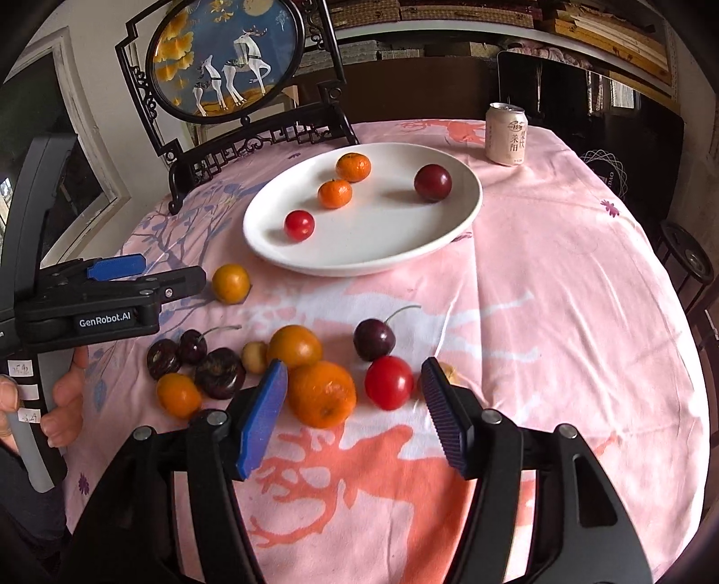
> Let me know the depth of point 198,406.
~16.5 cm
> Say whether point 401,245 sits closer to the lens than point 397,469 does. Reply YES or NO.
NO
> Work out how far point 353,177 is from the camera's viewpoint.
~32.2 cm
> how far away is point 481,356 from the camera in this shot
~16.7 cm
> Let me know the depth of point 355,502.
~12.4 cm
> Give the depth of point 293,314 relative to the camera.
~22.1 cm
